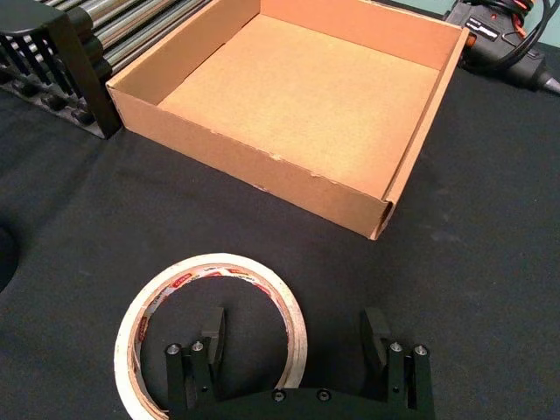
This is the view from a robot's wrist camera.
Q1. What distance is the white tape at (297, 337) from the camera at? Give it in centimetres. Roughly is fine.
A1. 17

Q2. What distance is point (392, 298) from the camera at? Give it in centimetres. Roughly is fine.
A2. 19

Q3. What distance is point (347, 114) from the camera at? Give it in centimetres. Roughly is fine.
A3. 27

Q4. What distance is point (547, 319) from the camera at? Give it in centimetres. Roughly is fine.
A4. 19

